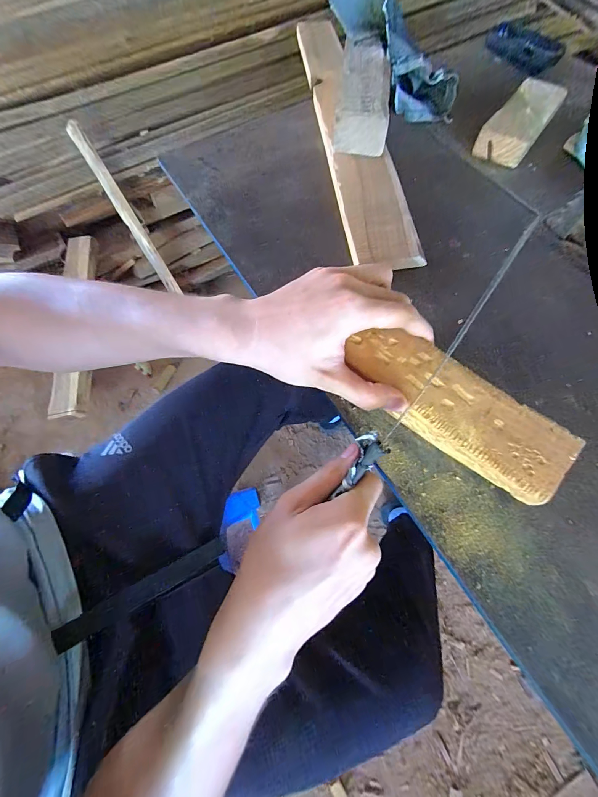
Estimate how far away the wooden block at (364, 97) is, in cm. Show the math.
Edge pixels: (371, 36), (358, 156)
Actual size ≈ 14.7 cm
Size in the image = √((371 - 358)² + (156 - 36)²) = 121 px
Focal length ≈ 300 px
Distance from the camera = focal length × actual size / size in the image = 300 × 14.7 / 121 = 36.4 cm
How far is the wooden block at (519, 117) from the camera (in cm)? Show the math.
Edge pixels: (546, 81), (489, 162)
Actual size ≈ 12.4 cm
Size in the image = √((546 - 489)² + (162 - 81)²) = 99 px
Distance from the camera = focal length × actual size / size in the image = 300 × 12.4 / 99 = 37.6 cm
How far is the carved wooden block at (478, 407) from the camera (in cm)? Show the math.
Edge pixels: (347, 340), (564, 479)
Actual size ≈ 19.0 cm
Size in the image = √((564 - 347)² + (479 - 340)²) = 258 px
Distance from the camera = focal length × actual size / size in the image = 300 × 19.0 / 258 = 22.1 cm
